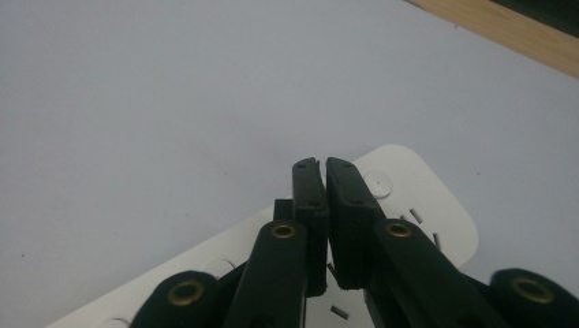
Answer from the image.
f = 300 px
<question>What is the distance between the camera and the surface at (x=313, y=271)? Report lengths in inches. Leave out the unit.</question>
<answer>3.0</answer>
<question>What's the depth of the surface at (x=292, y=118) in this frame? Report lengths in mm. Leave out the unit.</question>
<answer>200</answer>
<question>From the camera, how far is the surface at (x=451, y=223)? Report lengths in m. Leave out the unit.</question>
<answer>0.143</answer>
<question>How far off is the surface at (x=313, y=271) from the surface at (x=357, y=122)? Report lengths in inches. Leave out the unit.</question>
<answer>5.7</answer>
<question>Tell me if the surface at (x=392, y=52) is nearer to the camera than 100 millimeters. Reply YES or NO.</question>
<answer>NO</answer>
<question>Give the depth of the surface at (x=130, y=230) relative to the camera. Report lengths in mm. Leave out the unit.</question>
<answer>156</answer>
